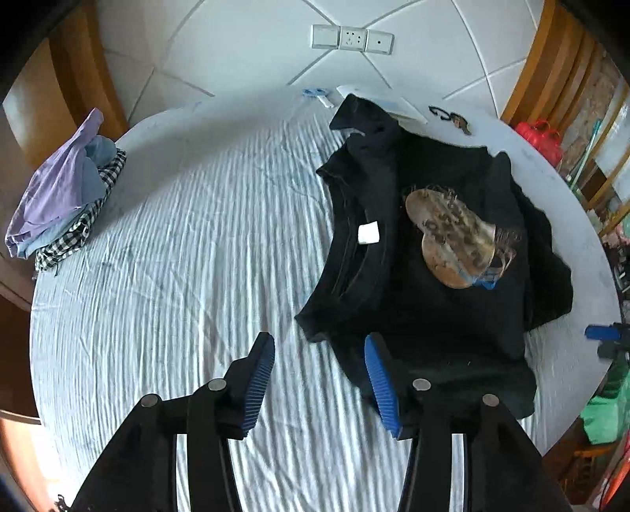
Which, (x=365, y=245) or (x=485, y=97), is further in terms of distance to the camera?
(x=485, y=97)

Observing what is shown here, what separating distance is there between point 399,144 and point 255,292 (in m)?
0.294

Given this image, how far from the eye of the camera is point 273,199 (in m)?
0.296

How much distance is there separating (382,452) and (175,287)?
0.893 feet

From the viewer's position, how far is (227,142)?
14.05 inches

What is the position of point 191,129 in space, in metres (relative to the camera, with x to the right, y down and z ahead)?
(-0.261, -0.294, 0.384)

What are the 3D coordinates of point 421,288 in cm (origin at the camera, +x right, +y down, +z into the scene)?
(11.2, 1.7, 24.8)

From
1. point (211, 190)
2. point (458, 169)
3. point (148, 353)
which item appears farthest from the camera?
point (458, 169)

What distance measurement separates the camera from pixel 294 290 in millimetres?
242

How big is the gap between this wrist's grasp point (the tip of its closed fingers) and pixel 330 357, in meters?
0.095

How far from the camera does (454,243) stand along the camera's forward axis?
27.4 cm

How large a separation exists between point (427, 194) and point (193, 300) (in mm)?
330

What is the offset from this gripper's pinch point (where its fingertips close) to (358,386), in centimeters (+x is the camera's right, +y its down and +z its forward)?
(3.6, 6.9, 7.2)

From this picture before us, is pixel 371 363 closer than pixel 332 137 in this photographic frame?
Yes

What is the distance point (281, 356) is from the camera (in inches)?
8.37

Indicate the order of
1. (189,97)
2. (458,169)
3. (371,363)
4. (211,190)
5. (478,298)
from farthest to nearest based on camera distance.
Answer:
(189,97)
(458,169)
(211,190)
(478,298)
(371,363)

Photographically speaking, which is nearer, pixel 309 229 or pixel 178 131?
pixel 309 229

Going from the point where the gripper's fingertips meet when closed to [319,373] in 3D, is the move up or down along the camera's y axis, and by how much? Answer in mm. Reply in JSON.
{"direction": "down", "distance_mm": 56}

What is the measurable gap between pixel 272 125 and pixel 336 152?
157 mm

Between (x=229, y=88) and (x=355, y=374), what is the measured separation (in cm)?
81.4

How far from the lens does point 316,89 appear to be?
47.5cm

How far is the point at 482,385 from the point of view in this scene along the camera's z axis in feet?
0.641

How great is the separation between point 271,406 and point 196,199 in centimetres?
27.5

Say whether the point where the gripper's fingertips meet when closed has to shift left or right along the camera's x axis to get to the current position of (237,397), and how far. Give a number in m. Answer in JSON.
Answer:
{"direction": "left", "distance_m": 0.027}

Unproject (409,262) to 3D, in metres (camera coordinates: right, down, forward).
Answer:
(0.102, -0.012, 0.260)

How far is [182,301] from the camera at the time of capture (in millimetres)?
230

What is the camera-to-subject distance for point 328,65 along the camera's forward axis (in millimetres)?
548
